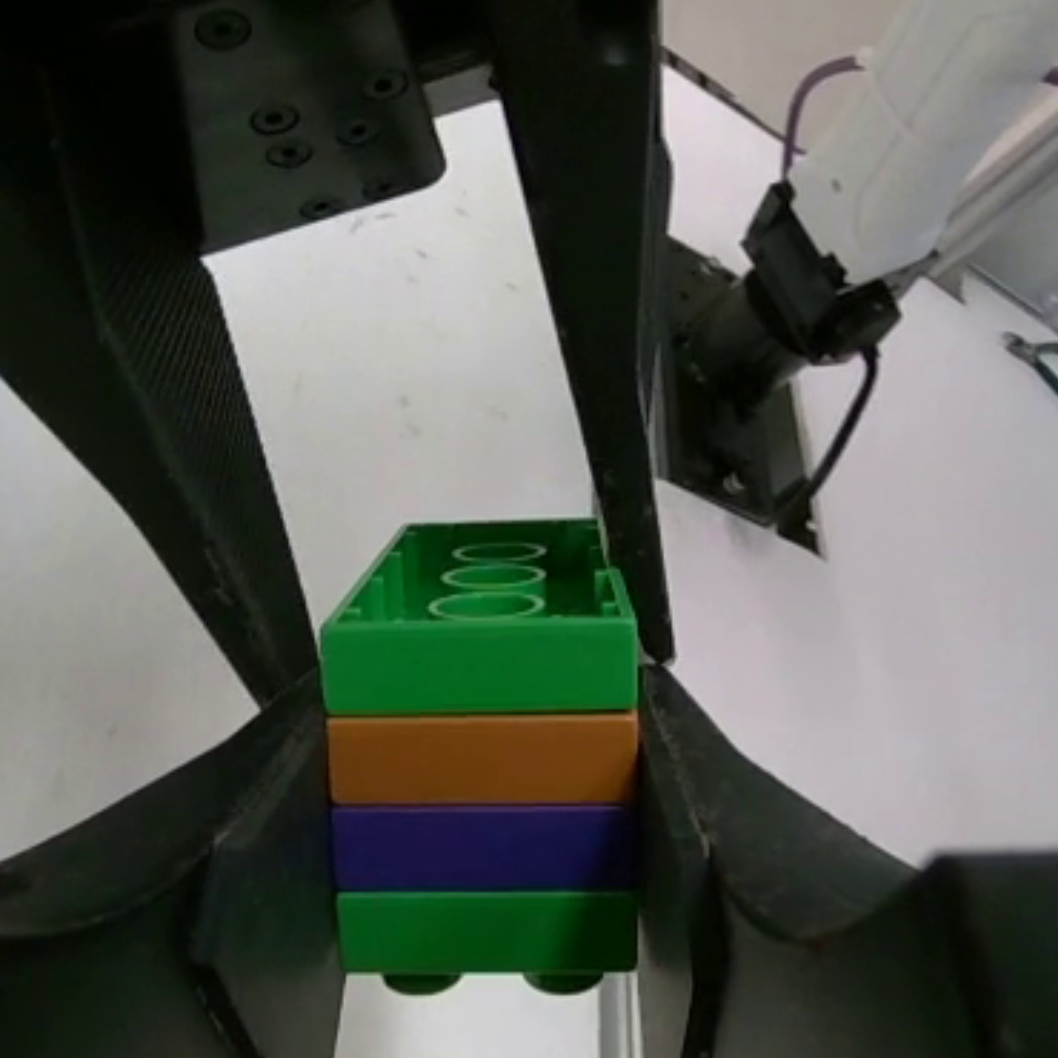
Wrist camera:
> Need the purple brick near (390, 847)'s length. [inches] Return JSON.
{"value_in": 1.2}
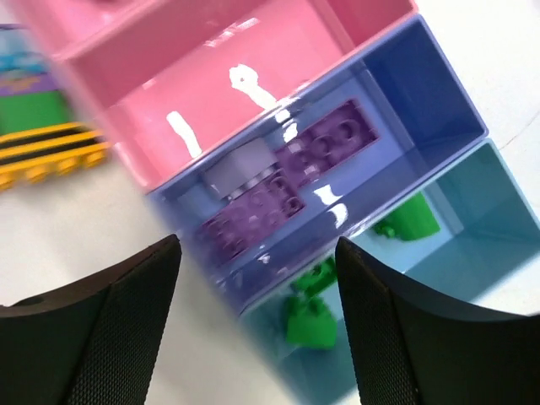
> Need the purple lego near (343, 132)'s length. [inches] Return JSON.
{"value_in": 2.3}
